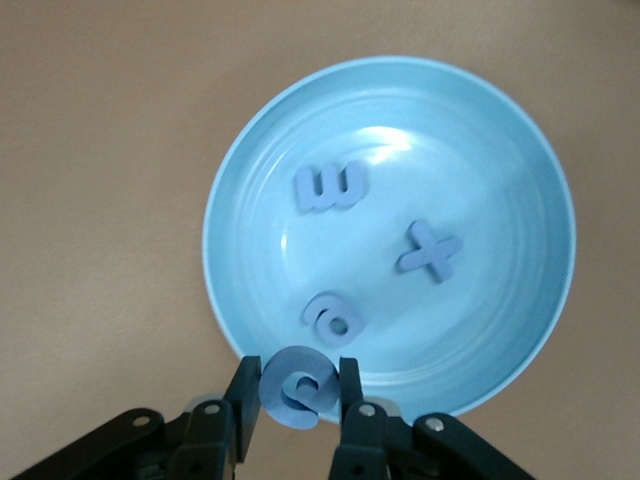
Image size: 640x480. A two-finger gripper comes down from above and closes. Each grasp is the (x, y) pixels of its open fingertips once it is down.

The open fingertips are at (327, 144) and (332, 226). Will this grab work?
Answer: Yes

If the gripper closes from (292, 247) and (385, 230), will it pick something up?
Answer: No

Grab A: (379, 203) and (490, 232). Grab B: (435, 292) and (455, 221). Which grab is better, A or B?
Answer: B

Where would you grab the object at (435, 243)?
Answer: [[384, 256], [472, 261]]

